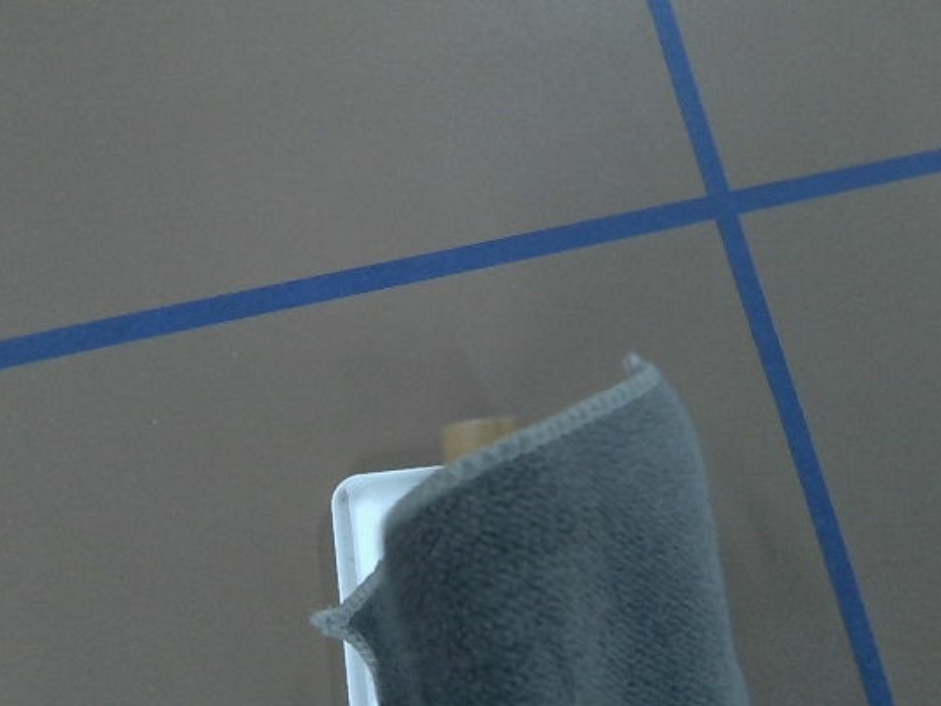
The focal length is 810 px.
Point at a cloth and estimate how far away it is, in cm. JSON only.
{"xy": [539, 626], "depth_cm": 16.2}
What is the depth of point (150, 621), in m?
0.27
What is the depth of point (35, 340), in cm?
27.9
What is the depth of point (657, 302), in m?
0.32
